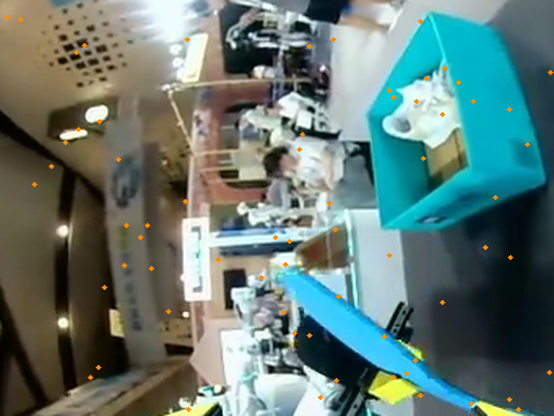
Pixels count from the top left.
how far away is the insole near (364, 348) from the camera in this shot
0.20 m.
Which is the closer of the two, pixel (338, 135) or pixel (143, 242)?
Pixel (338, 135).
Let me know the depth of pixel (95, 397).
4.78 m.
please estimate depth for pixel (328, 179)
2.65 m.
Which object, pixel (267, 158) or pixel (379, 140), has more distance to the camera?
Pixel (267, 158).
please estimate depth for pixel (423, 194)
0.75 m.
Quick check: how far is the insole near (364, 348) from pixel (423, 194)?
0.63 m.
